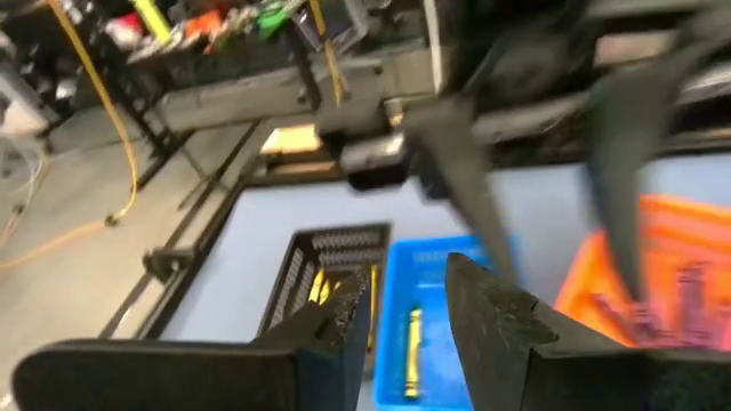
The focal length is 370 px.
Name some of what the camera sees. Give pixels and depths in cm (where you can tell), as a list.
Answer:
- blue tray (425, 332): 33.4 cm
- black tray (332, 280)

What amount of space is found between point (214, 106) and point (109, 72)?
4.379 feet

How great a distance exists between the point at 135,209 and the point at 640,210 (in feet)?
8.663

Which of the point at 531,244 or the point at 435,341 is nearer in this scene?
the point at 435,341

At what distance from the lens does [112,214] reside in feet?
7.565

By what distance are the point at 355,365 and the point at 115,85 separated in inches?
93.97

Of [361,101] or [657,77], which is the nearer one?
[657,77]

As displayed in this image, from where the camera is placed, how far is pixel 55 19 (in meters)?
1.625

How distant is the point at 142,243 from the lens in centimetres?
199.1

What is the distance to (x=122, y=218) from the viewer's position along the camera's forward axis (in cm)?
223.1

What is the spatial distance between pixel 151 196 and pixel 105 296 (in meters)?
0.760

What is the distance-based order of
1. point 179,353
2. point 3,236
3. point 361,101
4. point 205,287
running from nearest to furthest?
point 179,353 < point 361,101 < point 205,287 < point 3,236

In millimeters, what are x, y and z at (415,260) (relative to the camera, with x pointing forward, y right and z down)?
(352, 44, 49)

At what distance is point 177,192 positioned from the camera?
226.8 cm

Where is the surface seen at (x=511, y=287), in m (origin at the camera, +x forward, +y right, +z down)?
(0.081, 0.031, 0.017)

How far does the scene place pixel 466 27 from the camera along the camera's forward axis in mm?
149

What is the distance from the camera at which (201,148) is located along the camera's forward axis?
2.628 metres

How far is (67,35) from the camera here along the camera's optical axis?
5.495ft
